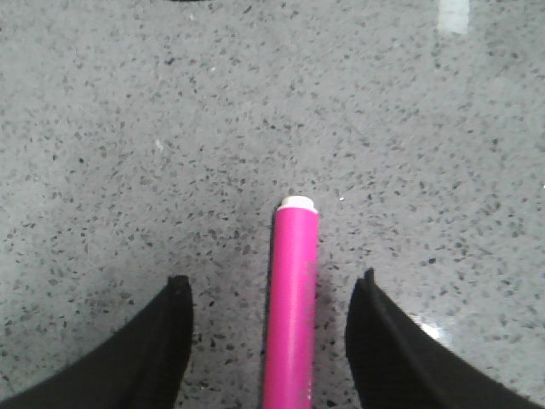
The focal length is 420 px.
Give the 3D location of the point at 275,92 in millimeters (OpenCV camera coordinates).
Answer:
(1, -41, 182)

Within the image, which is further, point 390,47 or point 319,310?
point 390,47

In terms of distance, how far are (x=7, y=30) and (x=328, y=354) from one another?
0.205m

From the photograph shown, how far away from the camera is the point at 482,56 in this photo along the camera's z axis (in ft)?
0.601

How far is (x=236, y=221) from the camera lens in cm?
16.1

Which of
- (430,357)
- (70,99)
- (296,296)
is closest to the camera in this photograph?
(430,357)

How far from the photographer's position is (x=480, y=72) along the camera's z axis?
0.591ft

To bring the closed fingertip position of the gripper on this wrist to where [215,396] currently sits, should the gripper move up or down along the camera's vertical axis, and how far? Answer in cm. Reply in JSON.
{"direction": "down", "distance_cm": 3.6}

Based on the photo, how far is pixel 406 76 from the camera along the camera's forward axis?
18.1 centimetres

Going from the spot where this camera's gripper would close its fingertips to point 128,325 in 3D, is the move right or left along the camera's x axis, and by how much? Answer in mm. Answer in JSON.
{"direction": "left", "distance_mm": 29}

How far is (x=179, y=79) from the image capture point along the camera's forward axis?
186 mm

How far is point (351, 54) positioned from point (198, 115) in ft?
0.237

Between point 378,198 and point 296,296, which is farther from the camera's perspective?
point 378,198

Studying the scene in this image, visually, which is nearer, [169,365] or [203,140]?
[169,365]

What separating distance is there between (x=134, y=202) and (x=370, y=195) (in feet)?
0.303

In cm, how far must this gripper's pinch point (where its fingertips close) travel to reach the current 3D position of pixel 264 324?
3.4

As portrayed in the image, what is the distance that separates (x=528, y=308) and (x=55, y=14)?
0.776 ft

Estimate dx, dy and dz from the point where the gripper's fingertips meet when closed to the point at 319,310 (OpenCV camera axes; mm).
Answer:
(17, 10, 31)

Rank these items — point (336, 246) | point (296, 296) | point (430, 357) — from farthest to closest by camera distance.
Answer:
1. point (336, 246)
2. point (296, 296)
3. point (430, 357)

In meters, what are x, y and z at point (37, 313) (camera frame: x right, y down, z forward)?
(-0.084, 0.045, 0.152)

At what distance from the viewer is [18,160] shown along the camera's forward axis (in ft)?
0.576

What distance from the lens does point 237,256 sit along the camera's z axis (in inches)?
6.16

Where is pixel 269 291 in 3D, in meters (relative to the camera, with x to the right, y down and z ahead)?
(-0.001, 0.037, 0.151)

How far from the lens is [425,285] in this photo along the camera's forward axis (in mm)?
149

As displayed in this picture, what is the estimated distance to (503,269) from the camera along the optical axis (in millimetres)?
150

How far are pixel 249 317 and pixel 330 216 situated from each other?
0.157 ft

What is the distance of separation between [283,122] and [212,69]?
0.042 metres
